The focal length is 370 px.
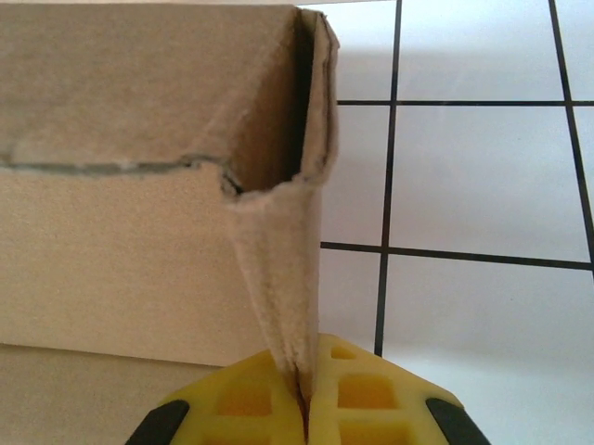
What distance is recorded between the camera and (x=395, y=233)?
0.20 metres

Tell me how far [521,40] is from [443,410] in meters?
0.26

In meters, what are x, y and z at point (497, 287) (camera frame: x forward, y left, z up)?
(0.179, -0.099, -0.030)

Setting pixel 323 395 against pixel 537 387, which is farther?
pixel 537 387

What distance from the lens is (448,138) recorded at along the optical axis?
0.22 meters

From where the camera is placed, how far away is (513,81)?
0.23 m

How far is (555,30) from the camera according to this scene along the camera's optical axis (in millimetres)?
235

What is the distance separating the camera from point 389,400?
2.59 inches

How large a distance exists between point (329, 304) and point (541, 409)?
103mm

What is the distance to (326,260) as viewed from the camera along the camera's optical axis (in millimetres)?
199

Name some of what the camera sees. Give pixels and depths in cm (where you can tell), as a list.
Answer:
- tiles (483, 185): 20.1 cm
- box (122, 241)

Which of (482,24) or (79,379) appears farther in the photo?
(482,24)

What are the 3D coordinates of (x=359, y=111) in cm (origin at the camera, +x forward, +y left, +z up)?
(23.5, -4.0, 7.4)

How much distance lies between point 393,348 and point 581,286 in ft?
0.31

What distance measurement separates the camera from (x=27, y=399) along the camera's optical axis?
17.0 centimetres

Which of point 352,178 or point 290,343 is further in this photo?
point 352,178

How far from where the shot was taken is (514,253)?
184 mm
